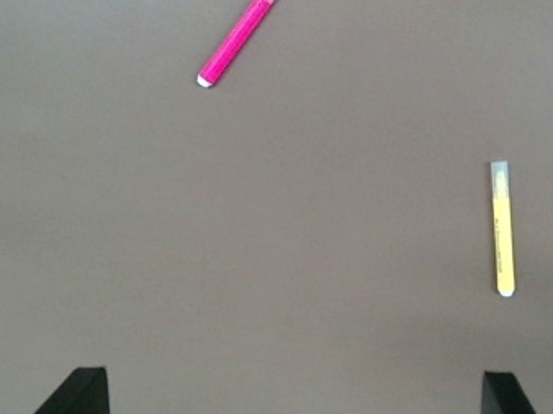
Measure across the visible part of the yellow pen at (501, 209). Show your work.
Actual size ~ 13.2 cm
Opposite edges: (498, 162), (507, 296)
Size in pixels = sqrt((507 - 498)**2 + (296 - 162)**2) = 134 px
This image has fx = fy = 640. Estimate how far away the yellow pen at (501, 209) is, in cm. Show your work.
Depth = focal length * actual size / size in pixels = 640 * 13.2 / 134 = 63.0 cm
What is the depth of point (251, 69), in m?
0.593
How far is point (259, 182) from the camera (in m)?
0.608
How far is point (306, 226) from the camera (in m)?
0.614
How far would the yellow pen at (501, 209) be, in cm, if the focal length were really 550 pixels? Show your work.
Depth = focal length * actual size / size in pixels = 550 * 13.2 / 134 = 54.2 cm
